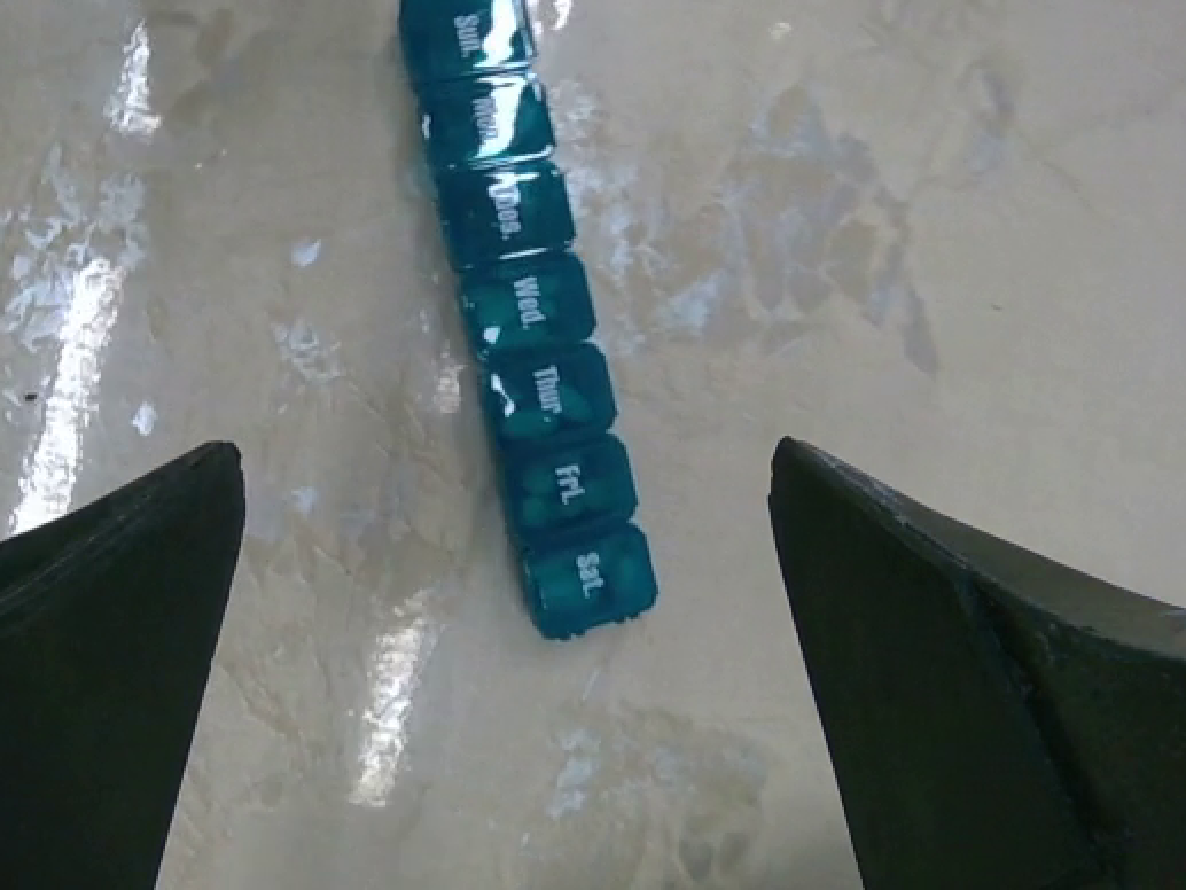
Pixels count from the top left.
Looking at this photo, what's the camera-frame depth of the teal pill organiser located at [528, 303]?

275 mm

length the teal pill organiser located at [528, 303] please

38 mm

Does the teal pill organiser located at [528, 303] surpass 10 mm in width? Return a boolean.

true

